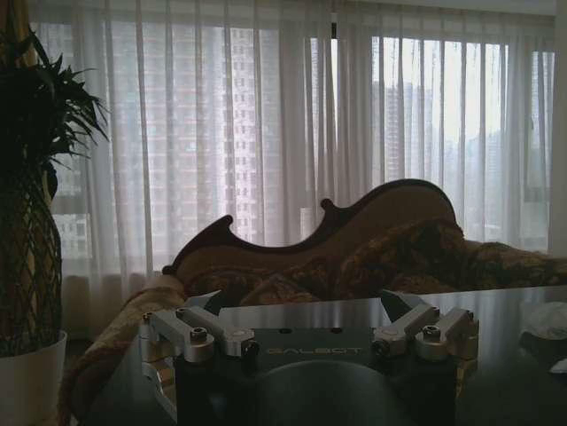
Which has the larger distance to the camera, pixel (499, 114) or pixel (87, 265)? Pixel (499, 114).
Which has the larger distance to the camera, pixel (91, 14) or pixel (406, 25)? Pixel (406, 25).
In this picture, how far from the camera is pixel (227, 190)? ~241 cm.
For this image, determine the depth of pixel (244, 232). ~245 cm.
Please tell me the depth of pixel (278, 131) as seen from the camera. ~244 cm.
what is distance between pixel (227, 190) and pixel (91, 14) ~138 cm.
